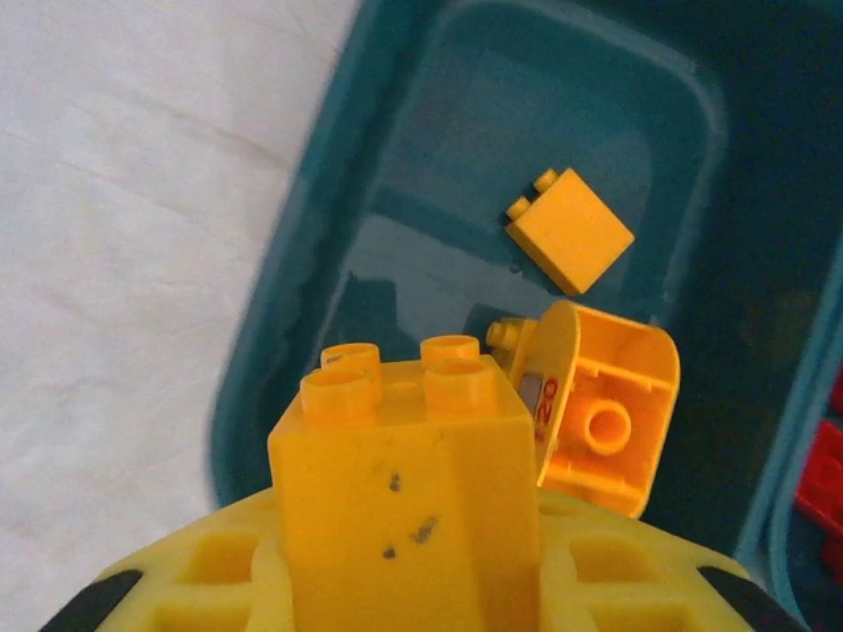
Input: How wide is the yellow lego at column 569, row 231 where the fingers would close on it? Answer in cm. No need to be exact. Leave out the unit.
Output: 4
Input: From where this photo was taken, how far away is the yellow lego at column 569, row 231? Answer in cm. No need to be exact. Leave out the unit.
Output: 20
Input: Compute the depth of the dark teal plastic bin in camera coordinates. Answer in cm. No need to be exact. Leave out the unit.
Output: 22
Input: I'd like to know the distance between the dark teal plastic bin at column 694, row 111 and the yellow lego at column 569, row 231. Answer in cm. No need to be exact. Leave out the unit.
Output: 8
